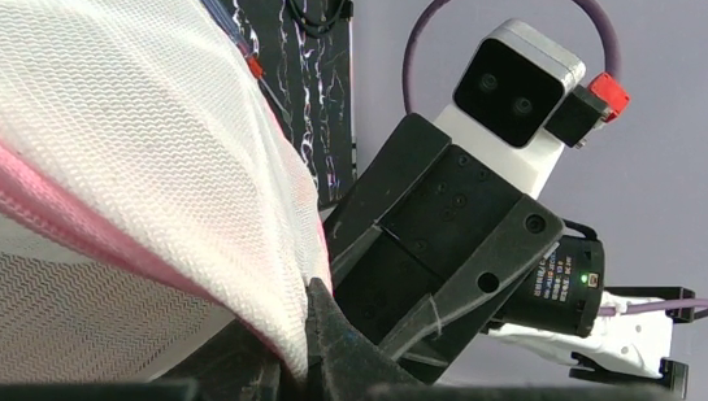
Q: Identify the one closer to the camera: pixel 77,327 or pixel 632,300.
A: Pixel 77,327.
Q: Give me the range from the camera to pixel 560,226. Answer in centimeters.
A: 22.9 centimetres.
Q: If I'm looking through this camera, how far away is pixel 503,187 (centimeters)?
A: 24.3 centimetres.
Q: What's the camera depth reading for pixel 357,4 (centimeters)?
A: 81.1 centimetres.
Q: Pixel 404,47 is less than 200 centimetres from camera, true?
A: Yep.
